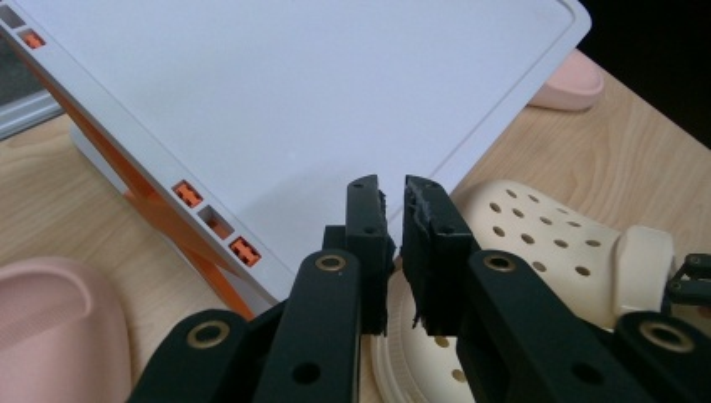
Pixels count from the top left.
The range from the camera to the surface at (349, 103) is 143 mm.
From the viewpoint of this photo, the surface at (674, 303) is 244 mm away.
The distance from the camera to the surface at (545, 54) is 183 mm.
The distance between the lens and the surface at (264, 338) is 66 mm.
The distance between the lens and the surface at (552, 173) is 389 mm.
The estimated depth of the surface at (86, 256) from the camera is 260 mm.
